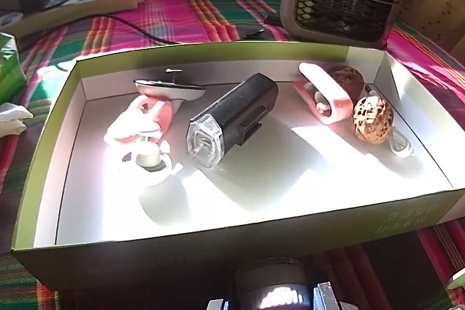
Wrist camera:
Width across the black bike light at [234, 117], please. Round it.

0.03 m

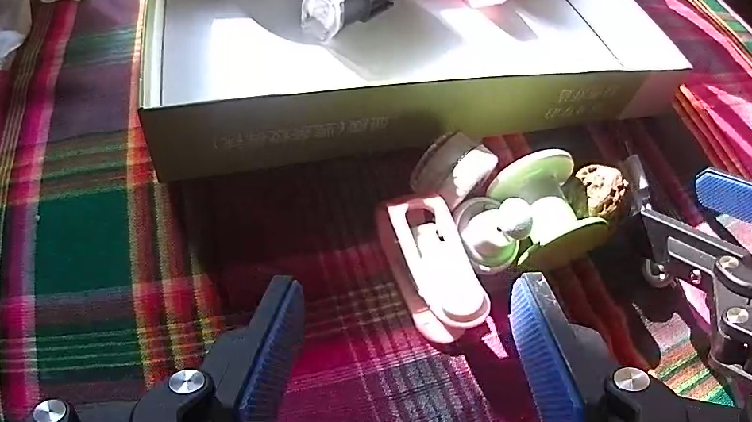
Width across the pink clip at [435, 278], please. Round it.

0.02 m

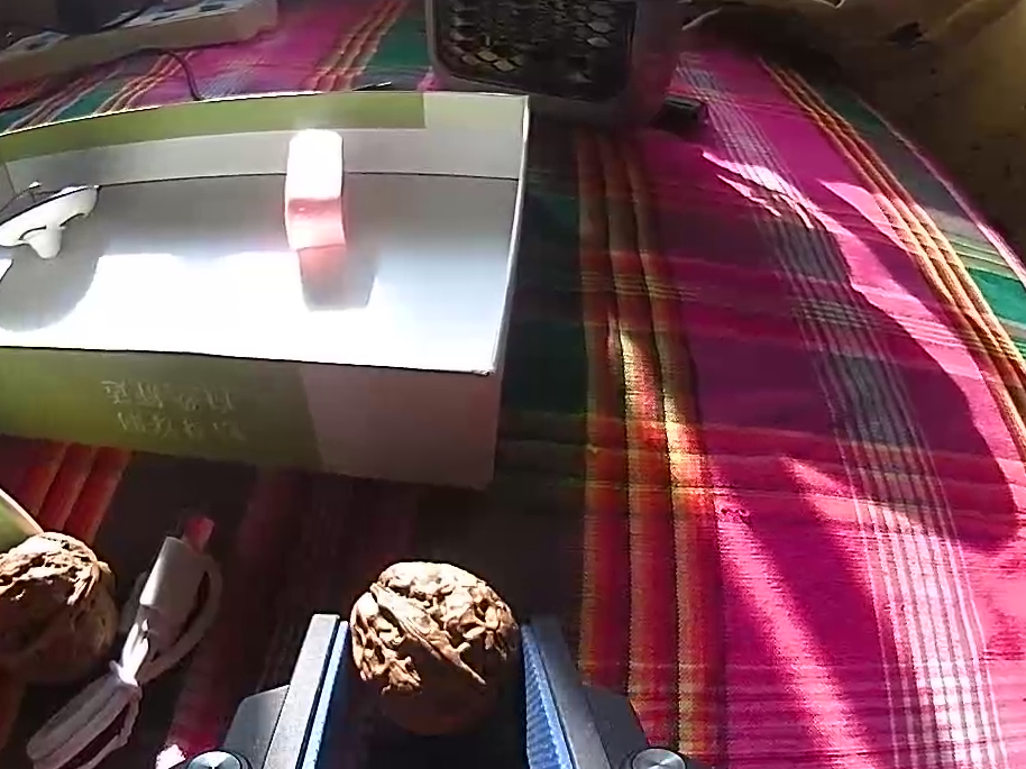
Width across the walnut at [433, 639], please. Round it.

0.03 m

